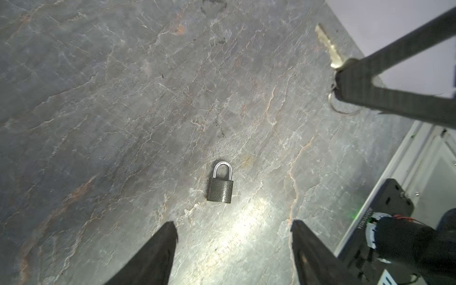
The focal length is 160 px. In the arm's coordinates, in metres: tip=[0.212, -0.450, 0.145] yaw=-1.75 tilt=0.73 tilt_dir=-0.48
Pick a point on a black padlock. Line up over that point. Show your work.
Black padlock: at (220, 187)
Going straight down, the gripper lands at: (204, 203)
Error right in the image ≈ 0.019 m
Error up in the image ≈ 0.020 m
Image right, in the arm's axes = (cos(yaw), sin(yaw)) = (cos(-1.75), sin(-1.75)) = (-0.178, -0.984)
Image up, in the arm's axes = (-sin(yaw), cos(yaw)) = (0.984, -0.178)
Move = error right × image right + error up × image up = 0.019 × (-0.178, -0.984) + 0.020 × (0.984, -0.178) = (0.016, -0.022) m
Target = tip + move = (0.212, -0.450) + (0.016, -0.022) = (0.228, -0.472) m
Distance to move = √(0.016² + (-0.022)²) = 0.027 m
Lined up before moving (within 0.02 m)? 0.027 ≥ 0.02, so no
